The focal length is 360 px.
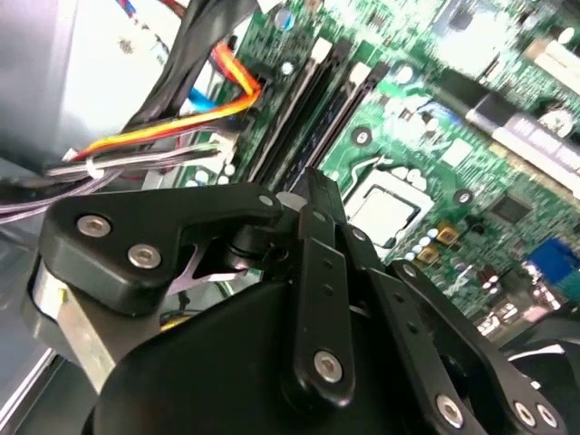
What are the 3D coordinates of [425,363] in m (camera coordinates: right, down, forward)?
(0.029, 0.032, 0.076)

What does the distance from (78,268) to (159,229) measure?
19 millimetres

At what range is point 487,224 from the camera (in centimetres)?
22.7

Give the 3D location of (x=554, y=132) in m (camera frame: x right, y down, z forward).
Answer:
(0.094, -0.029, 0.125)

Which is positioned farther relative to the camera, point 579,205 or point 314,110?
point 314,110

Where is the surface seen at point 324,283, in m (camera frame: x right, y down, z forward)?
(0.009, 0.017, 0.087)

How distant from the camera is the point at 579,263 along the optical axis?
216 mm

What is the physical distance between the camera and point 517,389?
8.8cm

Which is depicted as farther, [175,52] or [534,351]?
[534,351]

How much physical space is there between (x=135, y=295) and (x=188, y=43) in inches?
3.60

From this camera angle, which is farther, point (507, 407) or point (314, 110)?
point (314, 110)

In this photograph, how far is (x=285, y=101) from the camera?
0.19 meters

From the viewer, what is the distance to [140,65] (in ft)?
0.49

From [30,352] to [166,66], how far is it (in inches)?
5.17

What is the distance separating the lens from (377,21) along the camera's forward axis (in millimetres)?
170

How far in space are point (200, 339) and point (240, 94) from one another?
12.5cm

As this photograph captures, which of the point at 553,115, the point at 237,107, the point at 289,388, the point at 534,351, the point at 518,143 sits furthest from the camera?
the point at 534,351

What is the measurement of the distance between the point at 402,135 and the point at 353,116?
3.0 centimetres

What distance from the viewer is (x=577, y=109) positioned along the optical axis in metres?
0.18

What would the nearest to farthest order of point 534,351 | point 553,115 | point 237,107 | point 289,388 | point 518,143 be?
point 289,388 → point 518,143 → point 237,107 → point 553,115 → point 534,351

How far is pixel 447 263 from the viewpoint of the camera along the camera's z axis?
0.24m

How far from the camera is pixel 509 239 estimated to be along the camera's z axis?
0.762 feet

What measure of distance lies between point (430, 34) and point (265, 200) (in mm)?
123
